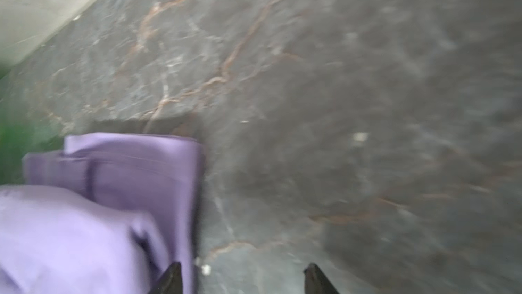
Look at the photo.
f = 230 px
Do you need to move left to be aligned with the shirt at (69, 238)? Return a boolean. True
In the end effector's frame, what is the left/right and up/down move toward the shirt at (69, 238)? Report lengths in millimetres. Left by 110 mm and down by 33 mm.
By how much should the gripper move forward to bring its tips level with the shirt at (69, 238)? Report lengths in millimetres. 47 mm.
